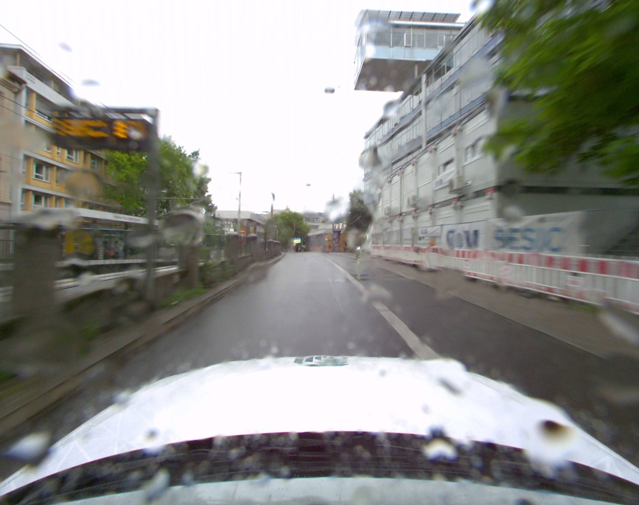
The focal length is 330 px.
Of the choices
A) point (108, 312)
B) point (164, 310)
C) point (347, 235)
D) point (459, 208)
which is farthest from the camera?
point (347, 235)

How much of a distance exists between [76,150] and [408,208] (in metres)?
15.7

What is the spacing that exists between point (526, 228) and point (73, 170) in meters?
47.6

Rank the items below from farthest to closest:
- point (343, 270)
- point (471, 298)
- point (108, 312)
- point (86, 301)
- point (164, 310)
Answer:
1. point (343, 270)
2. point (471, 298)
3. point (164, 310)
4. point (108, 312)
5. point (86, 301)

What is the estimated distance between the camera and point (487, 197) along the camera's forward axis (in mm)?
10479

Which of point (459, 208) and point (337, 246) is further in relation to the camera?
point (337, 246)

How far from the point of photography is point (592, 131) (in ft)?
28.1

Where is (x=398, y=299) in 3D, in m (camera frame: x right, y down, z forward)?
(1.89, 1.09, 7.92)

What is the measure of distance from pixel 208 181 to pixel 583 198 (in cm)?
5304

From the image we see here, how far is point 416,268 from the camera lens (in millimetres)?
15064

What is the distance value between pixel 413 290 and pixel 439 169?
7814 millimetres

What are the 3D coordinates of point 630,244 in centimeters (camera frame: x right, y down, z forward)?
(963, -28, 1022)

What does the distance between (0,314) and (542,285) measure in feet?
31.2

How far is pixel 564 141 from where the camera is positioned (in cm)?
826

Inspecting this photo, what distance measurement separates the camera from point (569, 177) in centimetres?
1007

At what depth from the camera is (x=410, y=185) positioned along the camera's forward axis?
1805 cm

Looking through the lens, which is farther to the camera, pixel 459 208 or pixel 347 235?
pixel 347 235

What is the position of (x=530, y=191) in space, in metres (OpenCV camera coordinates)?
(6.49, -1.88, 10.05)

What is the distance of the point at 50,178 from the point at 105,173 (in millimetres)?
12341

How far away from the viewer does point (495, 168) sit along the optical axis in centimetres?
993

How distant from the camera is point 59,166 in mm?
36471

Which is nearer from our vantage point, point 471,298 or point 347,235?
point 471,298

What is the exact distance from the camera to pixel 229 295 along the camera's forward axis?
27.7 ft
